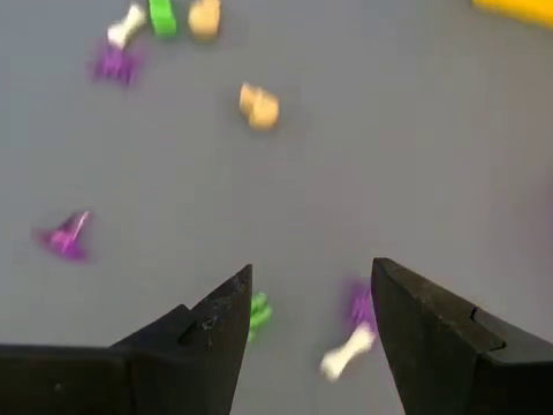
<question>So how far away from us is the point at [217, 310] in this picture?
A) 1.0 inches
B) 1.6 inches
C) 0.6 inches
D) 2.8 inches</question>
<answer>D</answer>
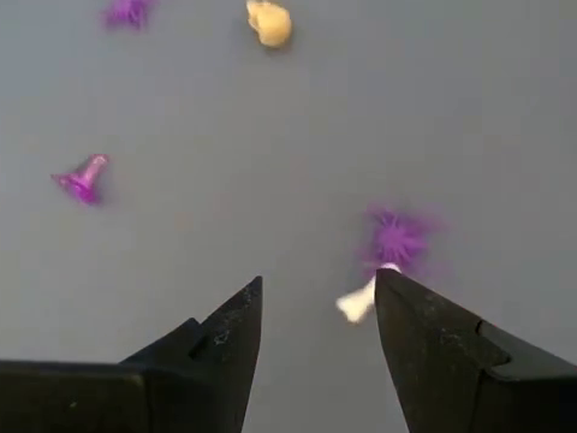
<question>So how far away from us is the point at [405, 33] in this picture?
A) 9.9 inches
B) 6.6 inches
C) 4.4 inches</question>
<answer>B</answer>
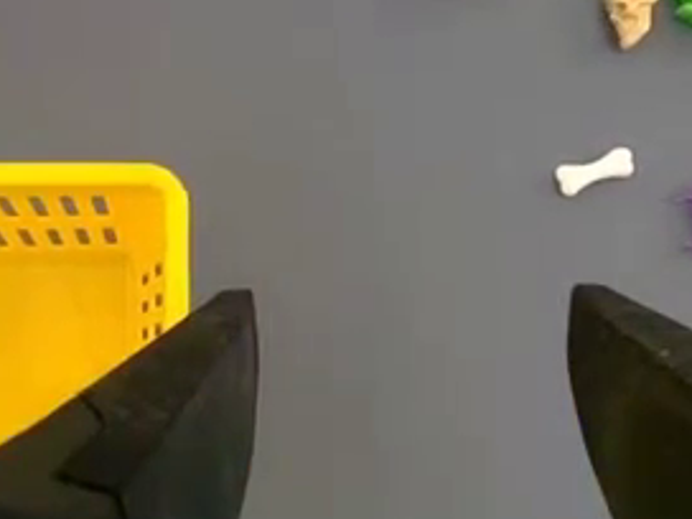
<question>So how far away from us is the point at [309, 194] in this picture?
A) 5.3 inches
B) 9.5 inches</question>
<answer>B</answer>
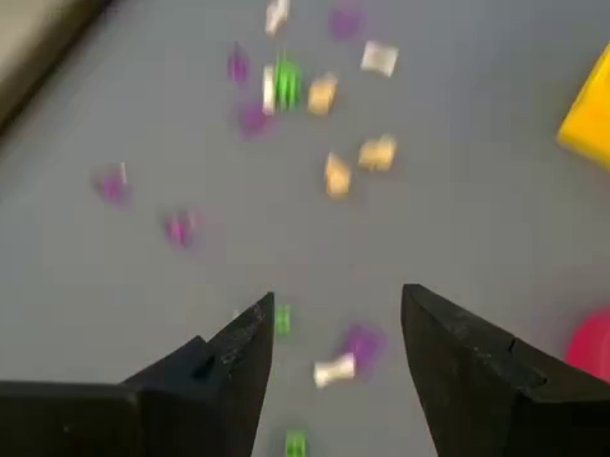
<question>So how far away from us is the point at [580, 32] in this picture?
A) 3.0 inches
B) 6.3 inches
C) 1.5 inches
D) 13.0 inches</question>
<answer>D</answer>
